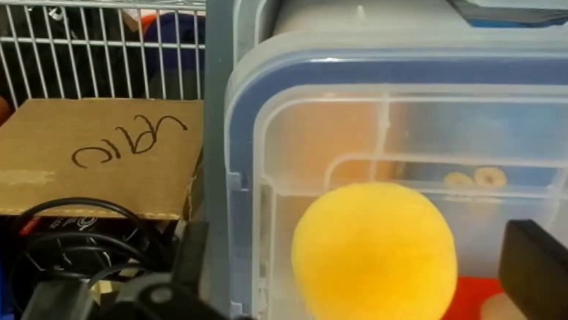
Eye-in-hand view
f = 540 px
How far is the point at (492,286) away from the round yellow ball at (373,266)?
around 9.1 centimetres
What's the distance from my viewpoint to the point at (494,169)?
around 23.7 centimetres
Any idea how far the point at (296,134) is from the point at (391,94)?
around 4.2 centimetres
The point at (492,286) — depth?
around 25.9 centimetres
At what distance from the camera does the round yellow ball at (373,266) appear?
around 20.0 centimetres
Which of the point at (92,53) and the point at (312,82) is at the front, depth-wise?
the point at (312,82)
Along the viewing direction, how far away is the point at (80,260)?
around 44.1 centimetres
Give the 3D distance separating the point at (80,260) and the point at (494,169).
around 34.2 centimetres
